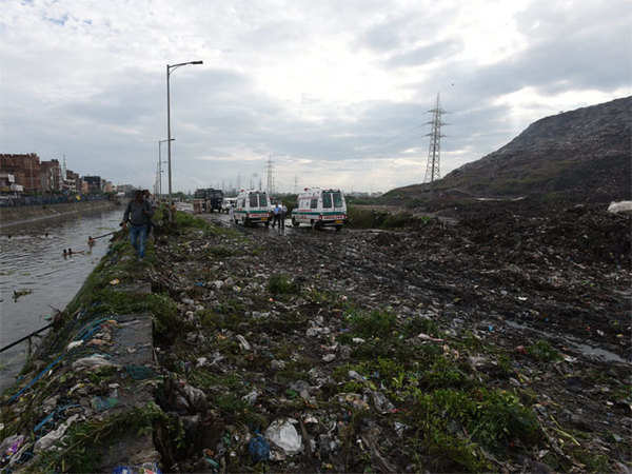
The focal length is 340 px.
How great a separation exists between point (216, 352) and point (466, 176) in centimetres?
6992

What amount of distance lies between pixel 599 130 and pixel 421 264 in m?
75.4

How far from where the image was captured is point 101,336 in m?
4.63

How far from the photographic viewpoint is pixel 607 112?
245 feet

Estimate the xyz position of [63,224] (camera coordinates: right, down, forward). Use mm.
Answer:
(-29060, -1395, 39625)

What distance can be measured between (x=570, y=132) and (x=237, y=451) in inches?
3784

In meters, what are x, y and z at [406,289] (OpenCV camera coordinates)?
(2.51, 1.45, 9.57)

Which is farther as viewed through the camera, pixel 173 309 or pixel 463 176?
pixel 463 176

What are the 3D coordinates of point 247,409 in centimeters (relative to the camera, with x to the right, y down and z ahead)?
(-71, 177, 354)

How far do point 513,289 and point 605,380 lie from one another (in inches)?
193

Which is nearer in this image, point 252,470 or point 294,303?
point 252,470

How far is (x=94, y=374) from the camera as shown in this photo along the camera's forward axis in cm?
353

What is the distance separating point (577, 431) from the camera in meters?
3.64

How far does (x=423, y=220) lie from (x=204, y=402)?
853 inches

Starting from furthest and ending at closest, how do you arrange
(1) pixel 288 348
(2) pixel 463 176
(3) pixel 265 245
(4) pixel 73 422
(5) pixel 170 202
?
(2) pixel 463 176 → (5) pixel 170 202 → (3) pixel 265 245 → (1) pixel 288 348 → (4) pixel 73 422

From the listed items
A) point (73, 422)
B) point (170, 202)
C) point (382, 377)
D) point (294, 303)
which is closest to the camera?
point (73, 422)

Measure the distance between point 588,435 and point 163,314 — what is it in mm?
5849

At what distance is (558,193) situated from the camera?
33.2 meters

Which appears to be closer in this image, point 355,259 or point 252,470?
point 252,470

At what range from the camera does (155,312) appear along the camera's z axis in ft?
18.9

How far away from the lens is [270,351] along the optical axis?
5266 millimetres

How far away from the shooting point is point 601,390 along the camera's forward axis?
452 cm

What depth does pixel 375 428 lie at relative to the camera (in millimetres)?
3467
